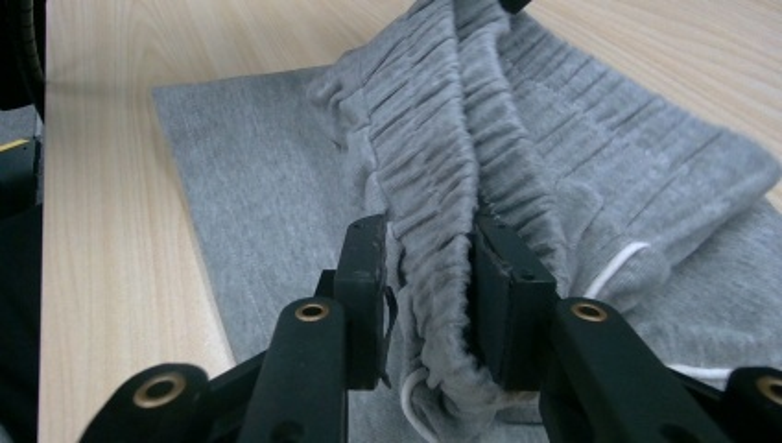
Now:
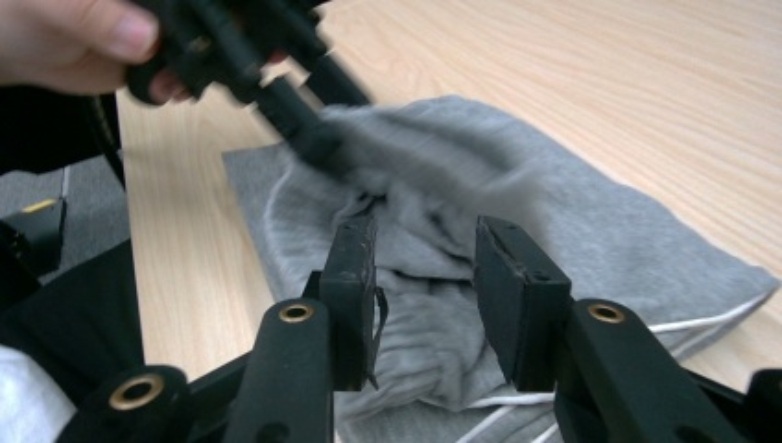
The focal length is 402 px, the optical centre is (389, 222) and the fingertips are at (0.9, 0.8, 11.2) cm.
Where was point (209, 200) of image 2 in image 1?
[143, 146]
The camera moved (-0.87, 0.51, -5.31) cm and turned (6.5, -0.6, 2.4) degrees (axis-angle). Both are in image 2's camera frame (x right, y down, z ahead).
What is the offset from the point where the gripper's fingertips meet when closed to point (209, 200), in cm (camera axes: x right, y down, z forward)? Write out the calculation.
In image 1: (143, 146)
Lens distortion: small
Corrected for the turn = (143, 146) rotated by (-6.5, 0.6, -2.4) degrees = (150, 203)
Shift in x = 150 - 209 = -59 px
Pixels from centre = 150 - 389 = -239 px
Depth = (focal length * move right - pixels from centre * move ahead) / shift = (402 * (-0.87) - (-239) * (-5.31)) / (-59) = (-349.74 - 1269.09) / (-59) = -1618.83 / (-59) = 27.4 cm
Right of the camera = (x - centre x) * depth / focal length = (209 - 389) * 27.4 / 402 = -12.3 cm
Down from the camera = (y - centre y) * depth / focal length = (200 - 222) * 27.4 / 402 = -1.5 cm
From the fingertips = (right, down, depth) - fingertips = (-12.3, -1.5, 27.4) - (0.9, 0.8, 11.2) = (-13.2, -2.3, 16.2) cm
If I closed now, would that point be between the fingertips? no
